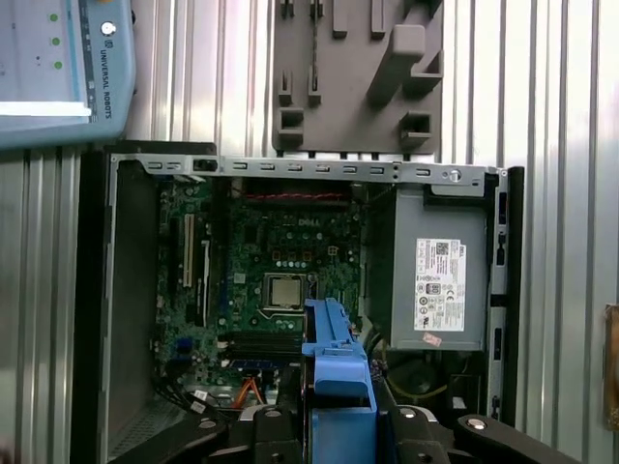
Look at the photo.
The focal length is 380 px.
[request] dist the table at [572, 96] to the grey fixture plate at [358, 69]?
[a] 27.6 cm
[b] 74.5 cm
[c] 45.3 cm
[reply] a
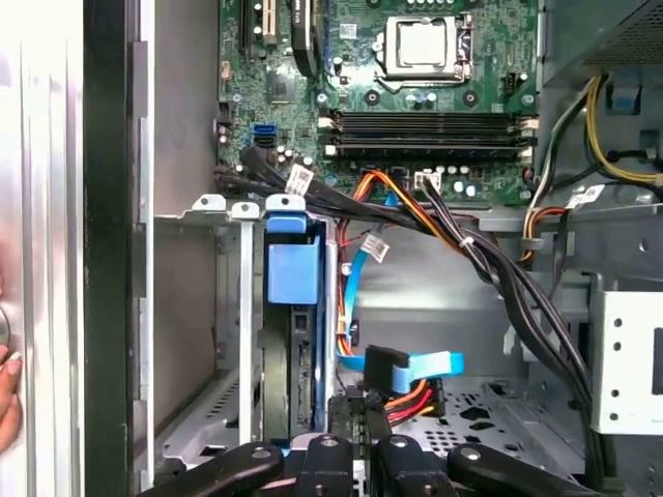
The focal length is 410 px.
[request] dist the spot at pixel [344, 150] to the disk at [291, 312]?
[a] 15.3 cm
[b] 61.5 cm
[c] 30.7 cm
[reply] a
